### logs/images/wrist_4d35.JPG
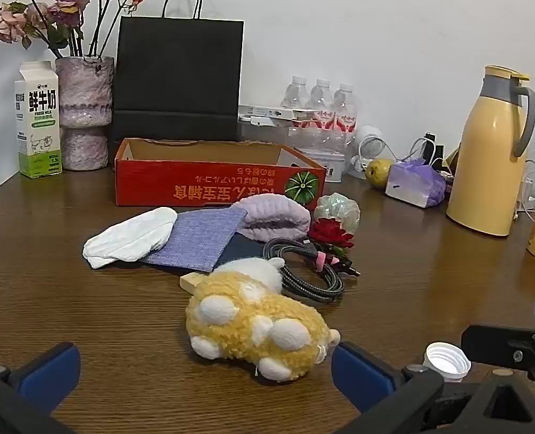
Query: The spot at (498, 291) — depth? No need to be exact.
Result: Roughly 45 cm.
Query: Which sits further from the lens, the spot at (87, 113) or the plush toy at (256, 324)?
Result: The more distant is the spot at (87, 113).
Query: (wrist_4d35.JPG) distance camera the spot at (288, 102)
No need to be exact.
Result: The spot at (288, 102) sits about 92 cm away.
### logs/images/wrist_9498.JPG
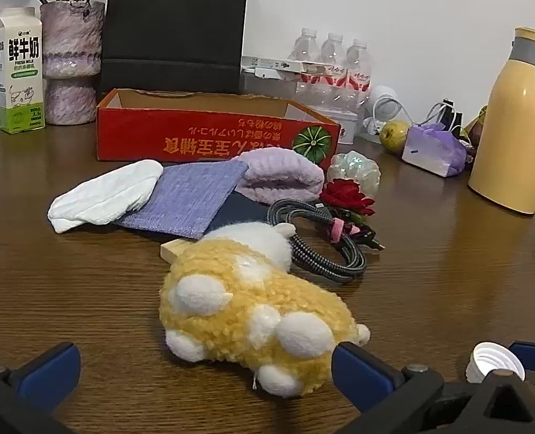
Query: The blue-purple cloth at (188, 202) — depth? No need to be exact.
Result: The camera is 32 cm from the blue-purple cloth at (188, 202).
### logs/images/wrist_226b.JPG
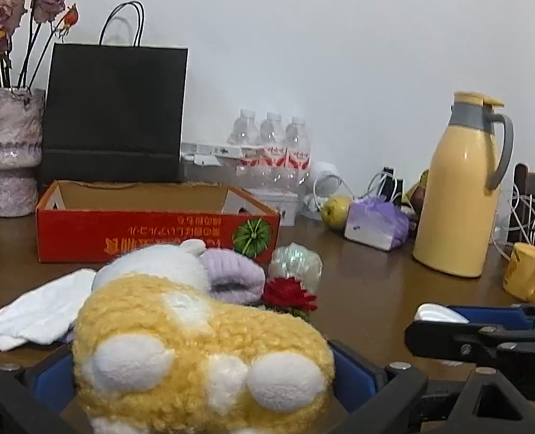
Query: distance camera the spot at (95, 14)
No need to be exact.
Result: I'd estimate 69 cm.
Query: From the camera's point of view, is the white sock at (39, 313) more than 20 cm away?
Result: Yes.
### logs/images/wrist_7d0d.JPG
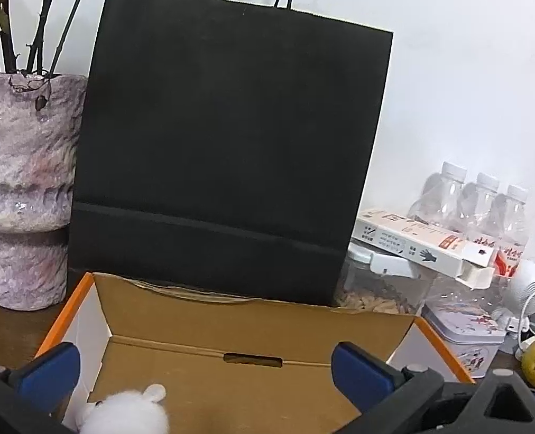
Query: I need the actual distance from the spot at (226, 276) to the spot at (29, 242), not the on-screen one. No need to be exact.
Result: It's about 20 cm.
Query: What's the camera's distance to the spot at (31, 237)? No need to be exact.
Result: 33 cm.
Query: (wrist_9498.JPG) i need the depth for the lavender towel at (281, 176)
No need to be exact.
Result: Looks like 40 cm.
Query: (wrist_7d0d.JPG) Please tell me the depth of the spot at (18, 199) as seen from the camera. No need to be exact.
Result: Roughly 30 cm.
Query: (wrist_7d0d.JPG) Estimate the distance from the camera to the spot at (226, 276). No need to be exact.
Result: 35 cm from the camera.
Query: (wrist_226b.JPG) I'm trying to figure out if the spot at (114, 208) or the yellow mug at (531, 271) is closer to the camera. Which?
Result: The yellow mug at (531, 271), I think.
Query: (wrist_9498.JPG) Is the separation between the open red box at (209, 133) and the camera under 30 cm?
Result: No.
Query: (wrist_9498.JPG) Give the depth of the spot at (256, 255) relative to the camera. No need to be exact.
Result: The camera is 20 cm from the spot at (256, 255).
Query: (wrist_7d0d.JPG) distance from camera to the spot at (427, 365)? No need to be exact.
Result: Looks like 34 cm.
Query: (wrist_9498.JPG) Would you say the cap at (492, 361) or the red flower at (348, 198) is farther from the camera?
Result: I think the red flower.
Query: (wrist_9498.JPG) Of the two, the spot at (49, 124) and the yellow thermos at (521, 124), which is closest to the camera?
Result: The yellow thermos at (521, 124) is closer to the camera.
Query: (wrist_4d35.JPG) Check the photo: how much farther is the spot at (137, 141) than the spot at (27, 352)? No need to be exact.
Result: 51 cm, approximately.
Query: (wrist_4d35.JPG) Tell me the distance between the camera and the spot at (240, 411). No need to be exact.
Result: About 23 cm from the camera.
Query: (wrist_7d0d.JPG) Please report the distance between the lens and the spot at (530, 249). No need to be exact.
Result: Its depth is about 53 cm.
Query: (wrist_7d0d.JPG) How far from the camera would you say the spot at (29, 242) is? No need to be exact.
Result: 33 cm.
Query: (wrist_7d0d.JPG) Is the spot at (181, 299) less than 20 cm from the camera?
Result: No.
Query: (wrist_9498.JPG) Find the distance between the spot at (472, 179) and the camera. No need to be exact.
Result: Approximately 65 cm.
